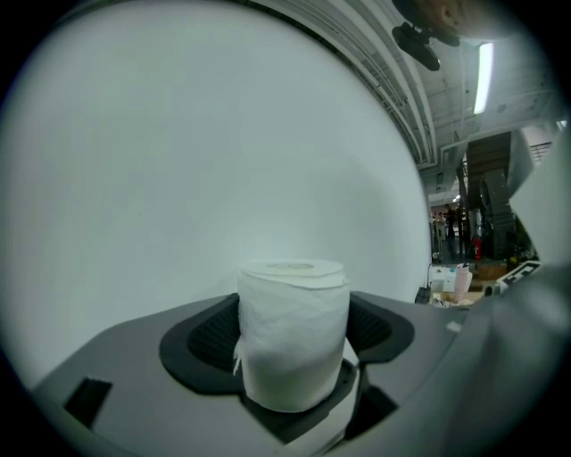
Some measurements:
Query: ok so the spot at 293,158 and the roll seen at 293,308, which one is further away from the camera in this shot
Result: The spot at 293,158, it's more distant.
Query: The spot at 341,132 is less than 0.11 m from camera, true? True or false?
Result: False
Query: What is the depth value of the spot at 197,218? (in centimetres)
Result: Looks like 10.1 cm.
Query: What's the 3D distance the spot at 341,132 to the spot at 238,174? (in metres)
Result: Straight line: 0.268 m.
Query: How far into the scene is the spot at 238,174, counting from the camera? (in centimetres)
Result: The depth is 12.4 cm.
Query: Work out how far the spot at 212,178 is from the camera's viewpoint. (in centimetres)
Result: 11.0 cm.
